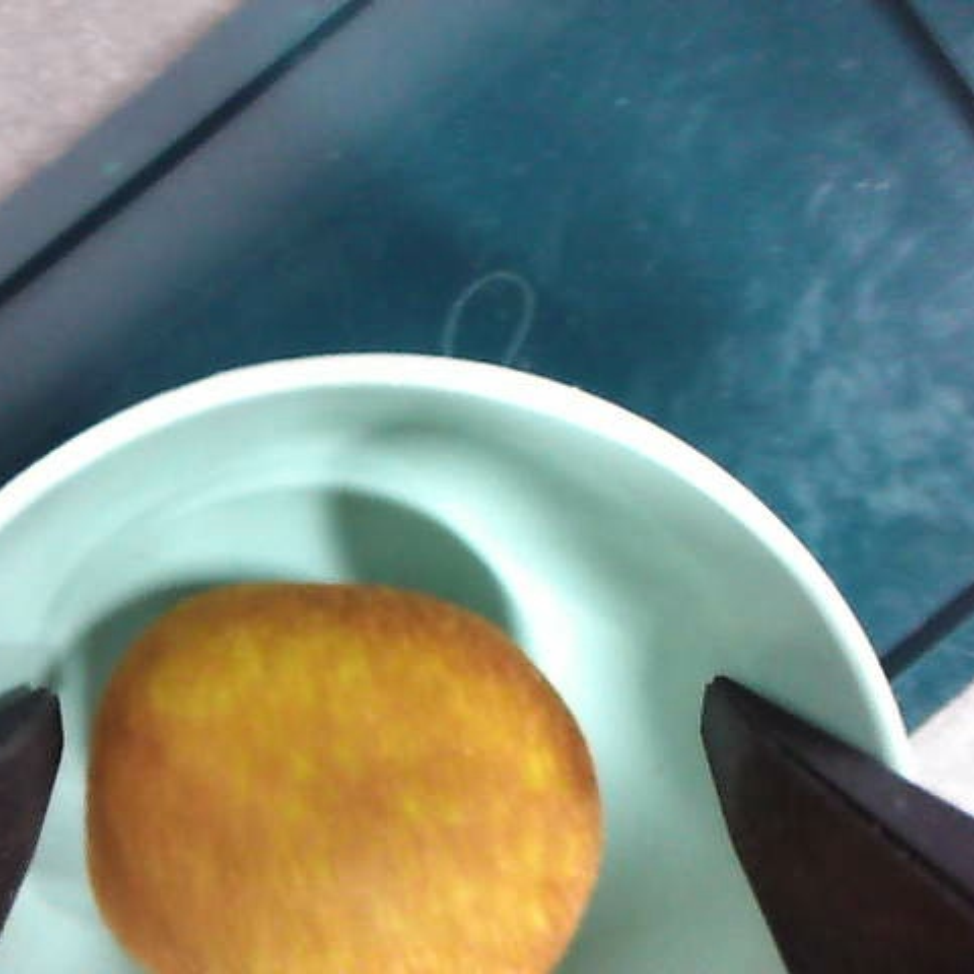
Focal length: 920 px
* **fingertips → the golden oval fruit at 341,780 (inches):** 0.7
